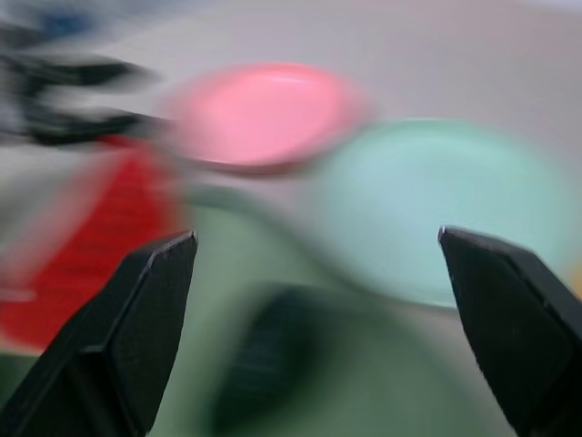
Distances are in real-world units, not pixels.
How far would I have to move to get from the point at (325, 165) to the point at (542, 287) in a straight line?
approximately 10.3 inches
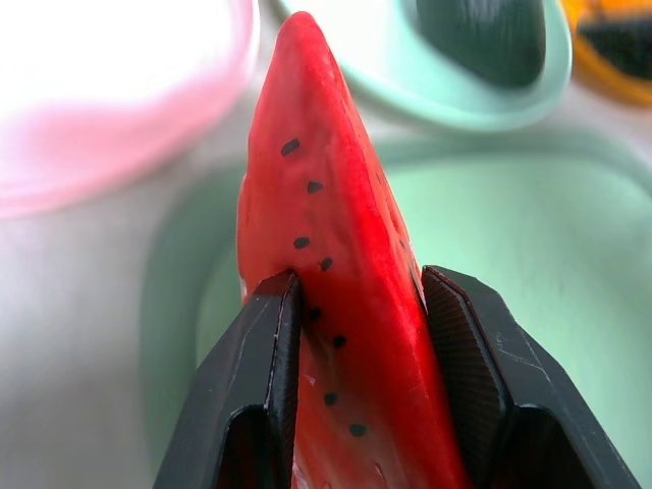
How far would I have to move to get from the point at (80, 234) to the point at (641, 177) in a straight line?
approximately 12.4 inches
